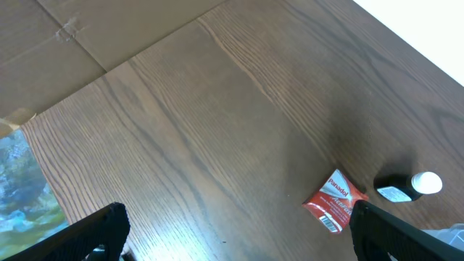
Prompt: Left or right: which way must the jaws travel to line up with the white cap?
Response: right

Prompt: Does the red packet appear on the left or right relative to the tool tip?
Response: right

Prompt: So how far away from us is the white cap in this picture? A rough figure will do.
Response: 33 cm

Prompt: How far in front of the tool tip does the red packet sit along the approach axis, ignoring sideways offset? A rough figure will do.
Response: 23 cm

